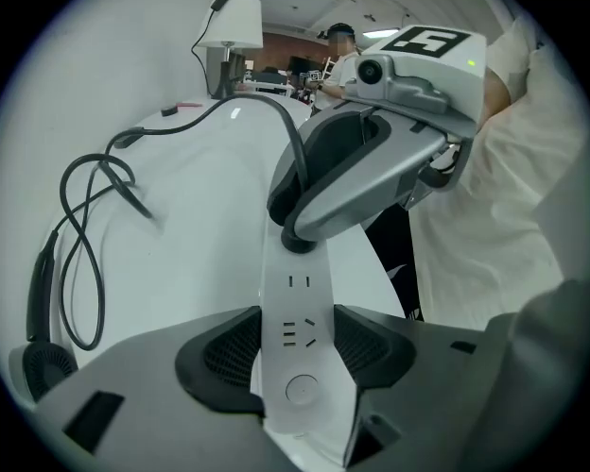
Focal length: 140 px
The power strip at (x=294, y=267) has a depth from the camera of 0.10 m.
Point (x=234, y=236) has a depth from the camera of 0.14 m.
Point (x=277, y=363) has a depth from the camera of 0.07 m.
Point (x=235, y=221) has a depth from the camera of 0.15 m.
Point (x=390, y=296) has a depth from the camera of 0.15 m.
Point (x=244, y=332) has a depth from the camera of 0.07 m.
